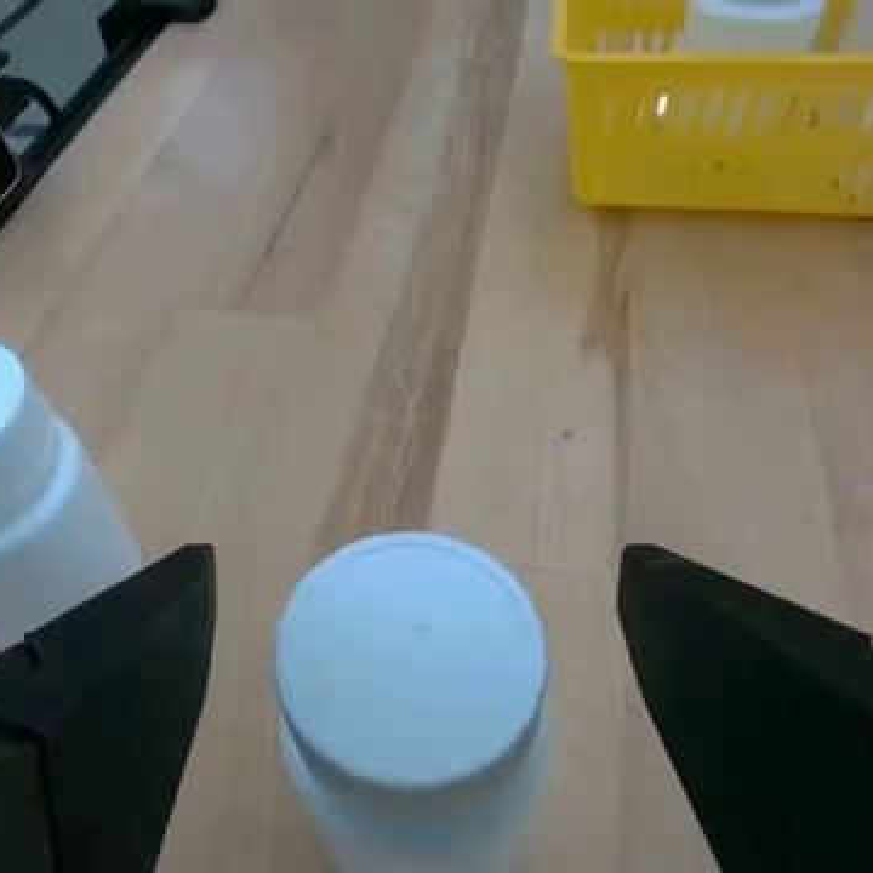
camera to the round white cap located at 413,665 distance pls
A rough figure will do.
Depth: 0.10m.
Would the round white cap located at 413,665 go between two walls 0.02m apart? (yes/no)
No
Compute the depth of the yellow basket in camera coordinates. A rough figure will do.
Looks like 0.23m.
